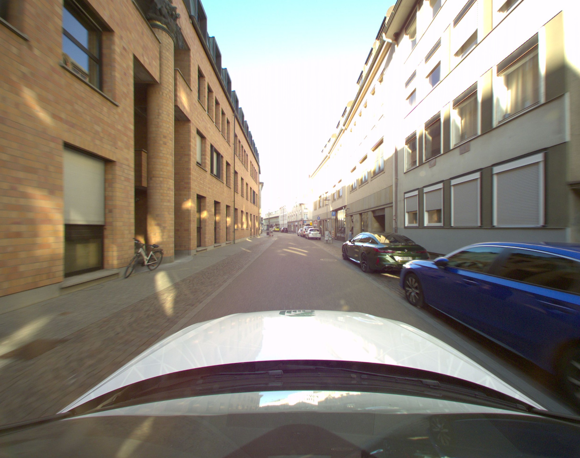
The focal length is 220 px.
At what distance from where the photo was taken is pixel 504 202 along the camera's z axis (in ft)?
18.7

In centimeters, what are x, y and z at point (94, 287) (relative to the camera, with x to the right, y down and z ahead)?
(-516, 152, 561)

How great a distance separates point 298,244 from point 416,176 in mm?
10421

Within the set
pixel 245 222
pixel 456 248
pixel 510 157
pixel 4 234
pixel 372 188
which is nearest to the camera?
pixel 456 248

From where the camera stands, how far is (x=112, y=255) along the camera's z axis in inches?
254

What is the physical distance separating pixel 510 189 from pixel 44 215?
10743 millimetres

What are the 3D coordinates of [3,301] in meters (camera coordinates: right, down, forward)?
(-5.10, 1.28, 3.81)

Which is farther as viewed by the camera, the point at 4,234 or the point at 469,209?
the point at 469,209

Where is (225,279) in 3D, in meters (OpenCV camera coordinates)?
(-2.05, 1.52, 6.52)

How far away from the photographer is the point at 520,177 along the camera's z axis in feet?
17.3

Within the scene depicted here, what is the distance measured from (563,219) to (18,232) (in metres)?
10.7

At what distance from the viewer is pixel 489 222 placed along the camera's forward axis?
20.3 ft

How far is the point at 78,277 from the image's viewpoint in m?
5.46

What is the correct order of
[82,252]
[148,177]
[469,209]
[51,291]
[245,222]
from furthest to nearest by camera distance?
[245,222], [148,177], [469,209], [82,252], [51,291]

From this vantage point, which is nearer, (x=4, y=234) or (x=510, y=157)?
(x=4, y=234)

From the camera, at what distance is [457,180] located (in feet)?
24.1

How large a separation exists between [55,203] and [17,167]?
93 cm

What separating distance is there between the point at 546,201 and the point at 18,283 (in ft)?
35.4

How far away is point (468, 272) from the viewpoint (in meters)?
3.05

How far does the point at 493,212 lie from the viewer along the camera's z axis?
5981 millimetres

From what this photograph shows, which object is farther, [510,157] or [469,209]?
[469,209]

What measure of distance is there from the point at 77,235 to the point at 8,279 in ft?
6.36

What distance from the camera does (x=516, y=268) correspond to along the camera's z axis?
271 cm
